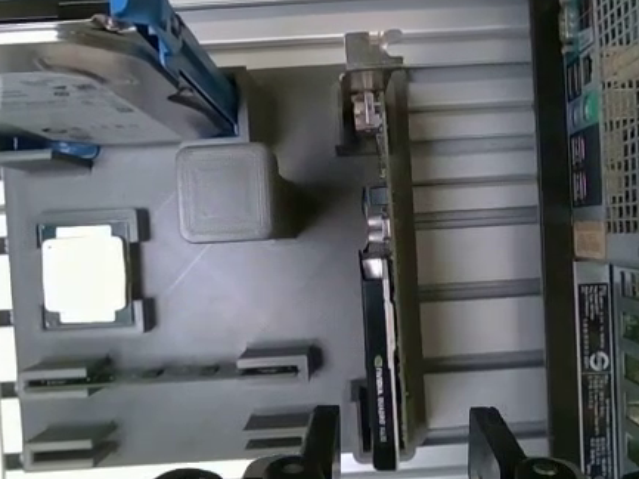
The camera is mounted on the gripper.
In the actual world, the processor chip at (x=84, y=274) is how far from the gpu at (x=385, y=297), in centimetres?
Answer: 16.1
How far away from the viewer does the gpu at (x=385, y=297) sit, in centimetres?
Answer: 23.5
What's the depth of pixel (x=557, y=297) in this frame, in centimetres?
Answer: 28.9
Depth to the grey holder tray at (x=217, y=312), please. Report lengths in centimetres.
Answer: 31.5
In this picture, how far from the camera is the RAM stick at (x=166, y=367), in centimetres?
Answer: 31.8
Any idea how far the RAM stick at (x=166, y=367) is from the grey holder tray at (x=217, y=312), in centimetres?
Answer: 4.1
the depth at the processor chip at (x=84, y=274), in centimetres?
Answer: 30.4
